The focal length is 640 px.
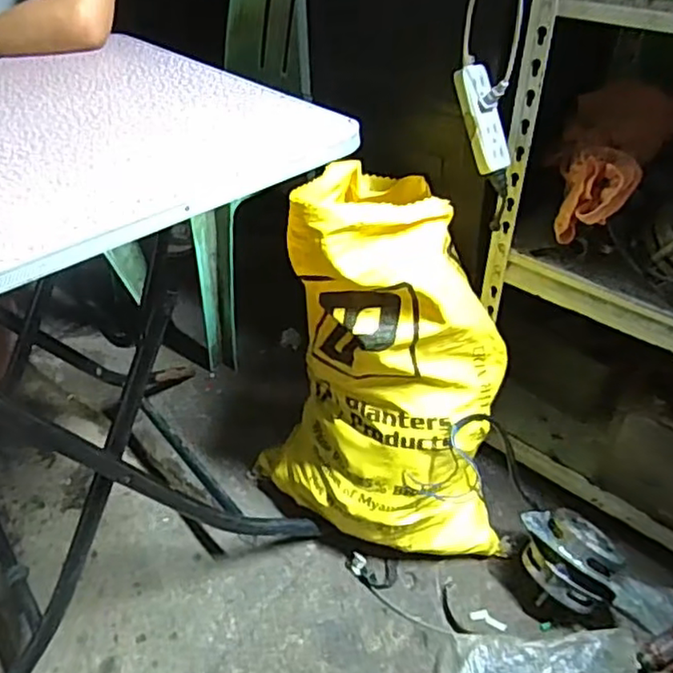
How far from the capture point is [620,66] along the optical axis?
1054 mm

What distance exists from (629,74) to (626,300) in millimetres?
434

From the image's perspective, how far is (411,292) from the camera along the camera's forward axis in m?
0.812

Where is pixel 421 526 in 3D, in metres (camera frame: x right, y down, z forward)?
(0.122, 0.276, 0.978)

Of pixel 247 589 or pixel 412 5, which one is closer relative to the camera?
pixel 412 5

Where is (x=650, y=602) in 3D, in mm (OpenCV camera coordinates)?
(448, 377, 984)

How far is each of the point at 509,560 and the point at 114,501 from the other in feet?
2.152

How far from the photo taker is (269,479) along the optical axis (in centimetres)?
111.3

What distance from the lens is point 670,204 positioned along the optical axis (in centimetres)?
81.4

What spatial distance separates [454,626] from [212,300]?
2.285ft

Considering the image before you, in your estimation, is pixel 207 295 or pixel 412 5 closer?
pixel 412 5

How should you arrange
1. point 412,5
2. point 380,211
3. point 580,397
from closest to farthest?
point 380,211, point 412,5, point 580,397

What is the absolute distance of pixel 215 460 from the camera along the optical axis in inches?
46.03

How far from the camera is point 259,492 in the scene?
1120 millimetres

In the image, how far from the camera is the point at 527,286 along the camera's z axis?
0.953 m

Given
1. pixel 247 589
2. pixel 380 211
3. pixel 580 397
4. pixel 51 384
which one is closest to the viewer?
pixel 380 211

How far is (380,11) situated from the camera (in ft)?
2.942

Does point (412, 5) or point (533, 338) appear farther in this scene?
point (533, 338)

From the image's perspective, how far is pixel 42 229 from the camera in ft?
1.504

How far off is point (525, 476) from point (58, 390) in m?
0.916

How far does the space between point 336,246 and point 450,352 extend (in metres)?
0.232

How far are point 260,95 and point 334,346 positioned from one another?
0.356 m

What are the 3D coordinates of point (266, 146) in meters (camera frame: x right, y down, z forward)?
(-0.063, -0.172, 0.561)
